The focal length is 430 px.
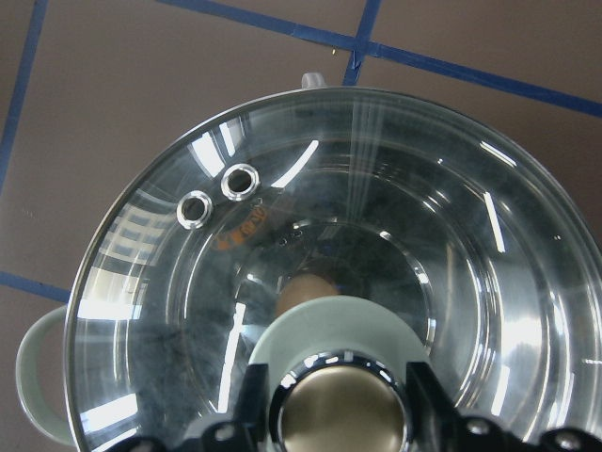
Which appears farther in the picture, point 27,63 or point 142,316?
point 27,63

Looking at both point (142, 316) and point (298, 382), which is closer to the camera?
point (298, 382)

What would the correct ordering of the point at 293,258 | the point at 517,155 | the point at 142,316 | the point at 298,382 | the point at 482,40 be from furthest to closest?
the point at 482,40, the point at 293,258, the point at 142,316, the point at 517,155, the point at 298,382

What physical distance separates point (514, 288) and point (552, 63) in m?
0.197

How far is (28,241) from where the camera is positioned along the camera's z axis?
332mm

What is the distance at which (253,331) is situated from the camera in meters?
0.241

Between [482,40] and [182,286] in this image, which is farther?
[482,40]

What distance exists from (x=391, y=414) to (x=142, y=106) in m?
0.289

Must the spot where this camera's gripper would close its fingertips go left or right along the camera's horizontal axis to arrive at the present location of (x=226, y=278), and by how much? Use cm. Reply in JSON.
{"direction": "left", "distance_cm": 5.4}

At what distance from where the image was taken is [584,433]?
0.337 ft

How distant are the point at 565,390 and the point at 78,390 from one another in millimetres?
214

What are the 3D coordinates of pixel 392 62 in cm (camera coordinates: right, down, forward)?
(6.3, -11.8, 32.0)

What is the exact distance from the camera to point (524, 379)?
20.6 cm

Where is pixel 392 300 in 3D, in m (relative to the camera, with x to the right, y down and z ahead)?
(0.052, 0.047, 0.264)

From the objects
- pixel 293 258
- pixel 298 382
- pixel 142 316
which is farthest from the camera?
pixel 293 258

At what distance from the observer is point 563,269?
0.618ft

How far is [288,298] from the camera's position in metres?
0.249

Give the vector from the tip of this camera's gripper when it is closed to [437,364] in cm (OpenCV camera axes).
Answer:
(6.3, 1.9, 8.4)

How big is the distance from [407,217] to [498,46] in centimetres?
16.9

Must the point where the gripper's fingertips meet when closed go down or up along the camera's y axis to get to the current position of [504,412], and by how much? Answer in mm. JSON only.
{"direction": "down", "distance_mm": 35}

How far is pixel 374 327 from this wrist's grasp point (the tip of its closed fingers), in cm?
3.1

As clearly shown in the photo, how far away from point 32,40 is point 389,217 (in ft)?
0.989

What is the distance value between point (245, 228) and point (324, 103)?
0.263 feet

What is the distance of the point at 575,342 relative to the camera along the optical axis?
189 millimetres

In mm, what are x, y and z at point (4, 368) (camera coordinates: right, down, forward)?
(-236, 113, 337)

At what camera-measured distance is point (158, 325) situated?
21.5 centimetres

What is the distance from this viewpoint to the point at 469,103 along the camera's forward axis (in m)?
0.319
